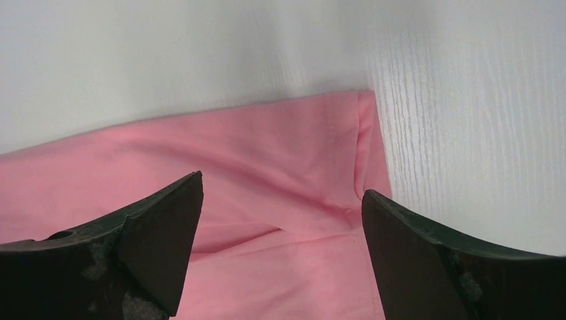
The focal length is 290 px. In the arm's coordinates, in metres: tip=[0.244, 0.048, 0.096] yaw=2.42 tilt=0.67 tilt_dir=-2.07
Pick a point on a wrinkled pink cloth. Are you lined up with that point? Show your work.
Wrinkled pink cloth: pixel (288, 156)
Where the gripper would land, going straight down: (299, 158)
Offset right in the image ~ -0.009 m
Offset up in the image ~ 0.001 m
Image right, in the arm's axes = (cos(yaw), sin(yaw)) = (cos(2.42), sin(2.42)) = (-0.751, 0.661)
Image up, in the arm's axes = (-sin(yaw), cos(yaw)) = (-0.661, -0.751)
Move = offset right * image right + offset up * image up = -0.009 * (-0.751, 0.661) + 0.001 * (-0.661, -0.751) = (0.006, -0.007) m
Goal = tip + move = (0.244, 0.048) + (0.006, -0.007) = (0.250, 0.041) m
Length of the move = sqrt(0.006**2 + (-0.007)**2) = 0.009 m
Lined up (within 0.02 m)? 0.009 < 0.02, so yes
